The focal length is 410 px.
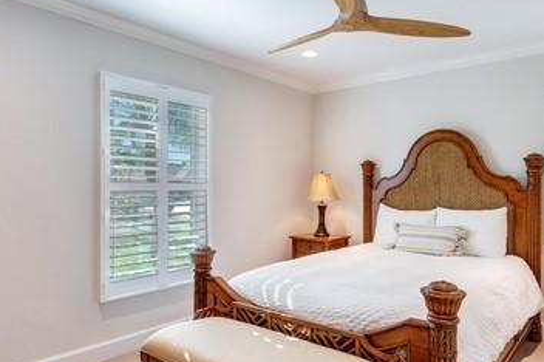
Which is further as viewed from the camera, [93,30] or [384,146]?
[384,146]

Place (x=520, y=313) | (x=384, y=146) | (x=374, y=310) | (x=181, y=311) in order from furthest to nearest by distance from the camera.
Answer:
(x=384, y=146), (x=181, y=311), (x=520, y=313), (x=374, y=310)

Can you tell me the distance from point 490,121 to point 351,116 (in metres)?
1.56

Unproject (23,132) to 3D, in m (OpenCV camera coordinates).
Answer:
(-1.63, -0.32, 2.90)

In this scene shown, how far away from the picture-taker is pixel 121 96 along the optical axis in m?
3.38

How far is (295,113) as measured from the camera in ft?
16.2

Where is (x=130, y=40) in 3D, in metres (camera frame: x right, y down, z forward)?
(-1.12, -1.13, 3.47)

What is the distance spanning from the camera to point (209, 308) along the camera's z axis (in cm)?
265

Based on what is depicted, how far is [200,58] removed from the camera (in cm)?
394

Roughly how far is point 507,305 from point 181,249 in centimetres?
263

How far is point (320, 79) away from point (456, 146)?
1.79 meters

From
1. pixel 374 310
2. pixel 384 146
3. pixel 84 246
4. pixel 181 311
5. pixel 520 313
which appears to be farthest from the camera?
pixel 384 146

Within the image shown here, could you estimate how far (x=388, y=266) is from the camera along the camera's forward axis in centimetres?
292

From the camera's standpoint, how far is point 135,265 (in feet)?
11.2

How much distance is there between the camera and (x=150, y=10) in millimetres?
3127

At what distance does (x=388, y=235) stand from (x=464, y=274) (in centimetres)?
125

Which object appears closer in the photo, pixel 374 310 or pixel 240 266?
pixel 374 310

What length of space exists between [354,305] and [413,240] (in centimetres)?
162

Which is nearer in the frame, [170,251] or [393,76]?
[170,251]

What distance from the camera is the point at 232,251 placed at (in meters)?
4.19

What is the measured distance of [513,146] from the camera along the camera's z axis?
3.57m

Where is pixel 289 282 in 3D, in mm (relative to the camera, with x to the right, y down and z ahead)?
(124, 637, 2559)

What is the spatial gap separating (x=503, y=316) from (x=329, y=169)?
2974mm
